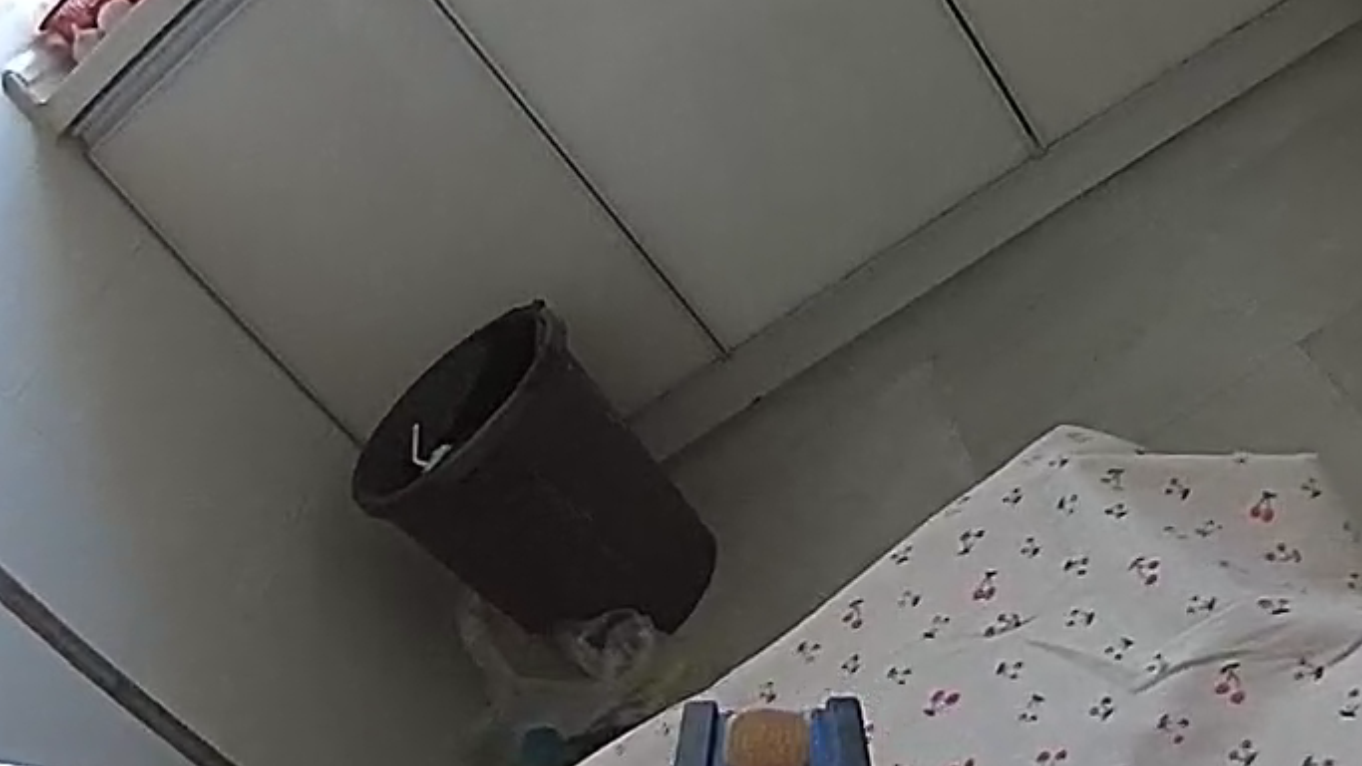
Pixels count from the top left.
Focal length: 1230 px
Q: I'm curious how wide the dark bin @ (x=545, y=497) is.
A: ~8 inches
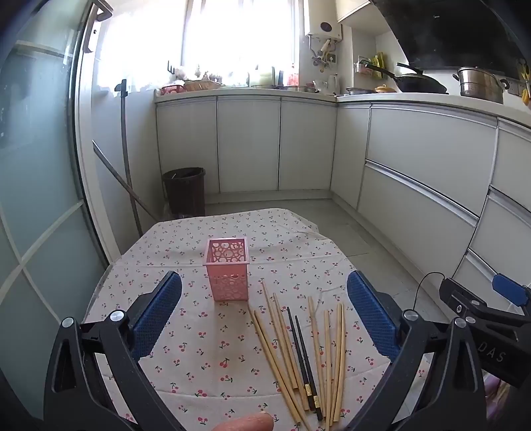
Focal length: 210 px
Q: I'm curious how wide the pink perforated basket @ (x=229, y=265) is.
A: ~3 inches
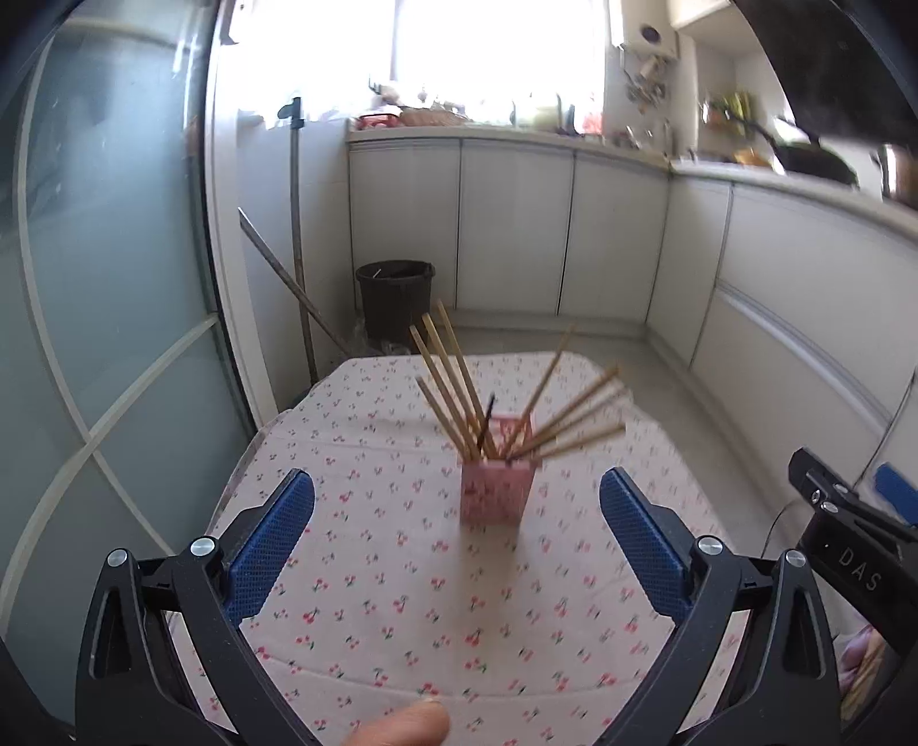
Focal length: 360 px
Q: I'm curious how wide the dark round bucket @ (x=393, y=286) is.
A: ~9 inches
